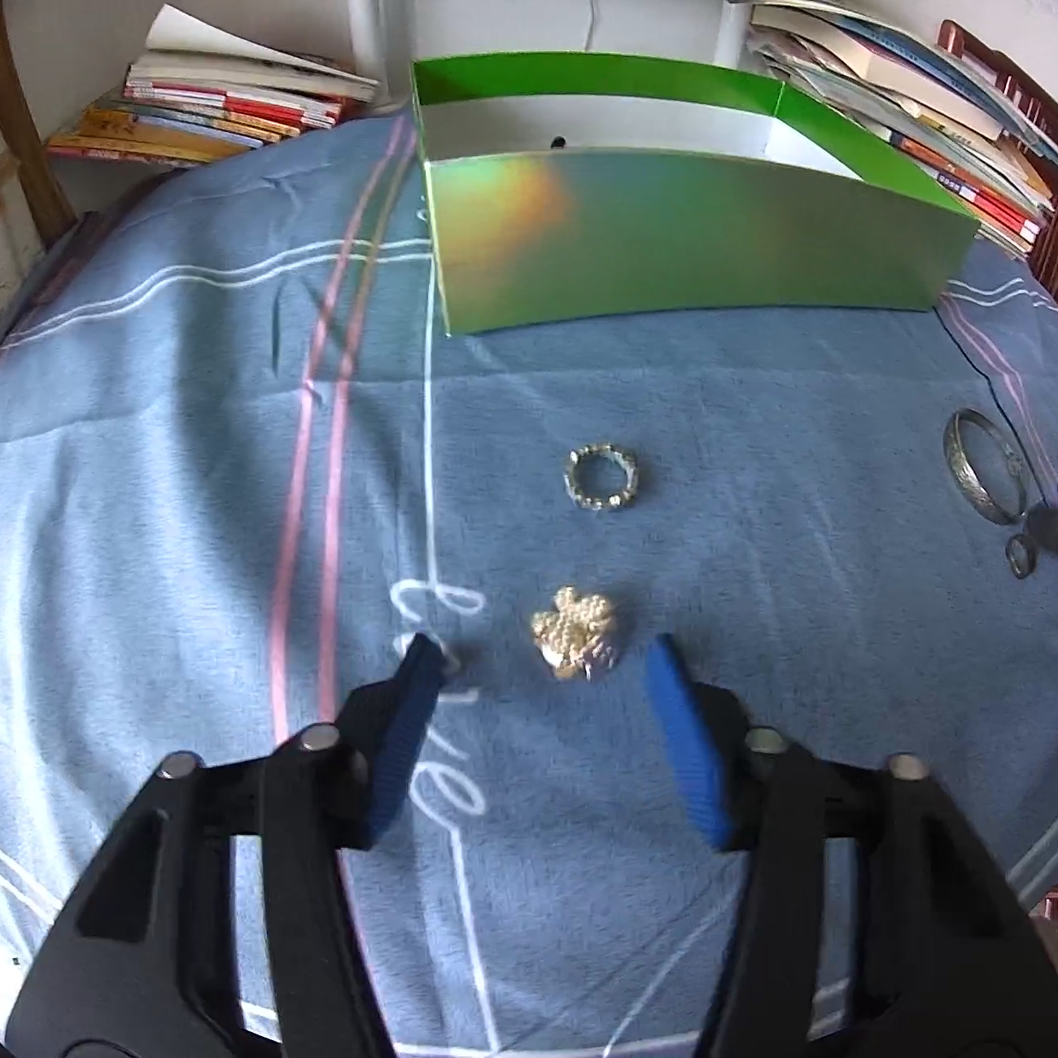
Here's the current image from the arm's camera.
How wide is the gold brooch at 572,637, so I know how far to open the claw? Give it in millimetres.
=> Approx. 21 millimeters
